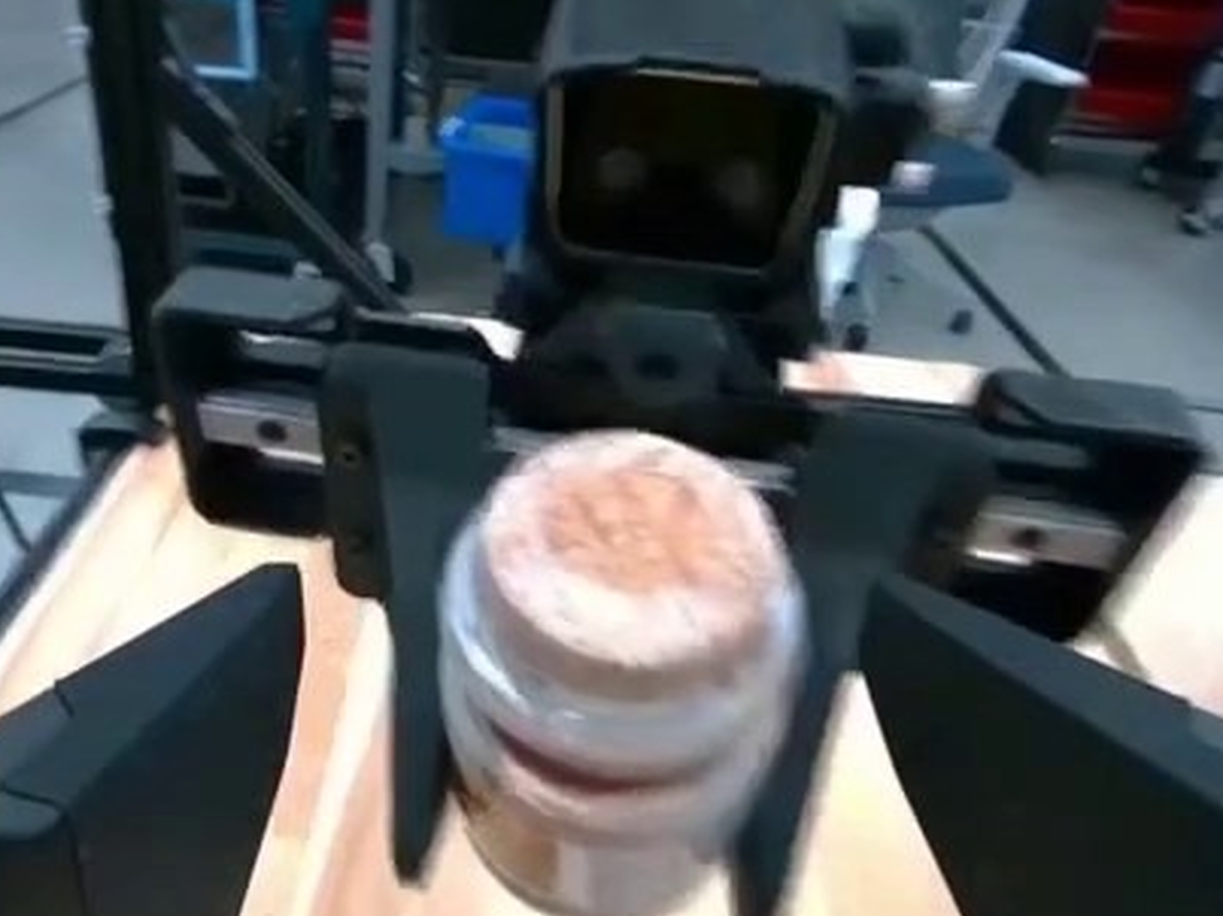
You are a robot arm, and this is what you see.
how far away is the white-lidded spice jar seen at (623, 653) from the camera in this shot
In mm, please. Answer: about 93 millimeters
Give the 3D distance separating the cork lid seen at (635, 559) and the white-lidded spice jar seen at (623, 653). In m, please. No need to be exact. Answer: about 0.01 meters
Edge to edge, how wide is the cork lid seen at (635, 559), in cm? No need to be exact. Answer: about 3 centimeters
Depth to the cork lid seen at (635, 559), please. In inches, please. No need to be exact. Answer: about 4 inches
